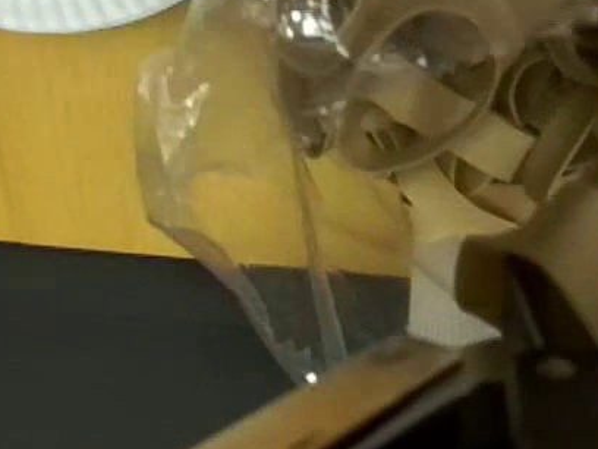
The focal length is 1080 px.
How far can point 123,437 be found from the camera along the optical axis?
22.10 inches

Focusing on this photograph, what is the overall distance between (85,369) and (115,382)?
0.018 m

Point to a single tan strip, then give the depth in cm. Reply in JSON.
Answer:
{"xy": [567, 251], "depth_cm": 16.0}

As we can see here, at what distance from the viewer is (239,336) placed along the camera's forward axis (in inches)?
23.25

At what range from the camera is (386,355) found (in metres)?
0.127

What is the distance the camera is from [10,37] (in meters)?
0.480

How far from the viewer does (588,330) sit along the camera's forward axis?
137 mm

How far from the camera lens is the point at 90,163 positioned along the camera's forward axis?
53.2 centimetres

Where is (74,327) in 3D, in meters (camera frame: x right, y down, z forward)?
(-0.121, 0.056, 0.594)

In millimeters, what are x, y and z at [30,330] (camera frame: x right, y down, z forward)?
(-144, 57, 594)

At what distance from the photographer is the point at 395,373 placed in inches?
4.79

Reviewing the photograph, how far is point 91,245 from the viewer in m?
0.577
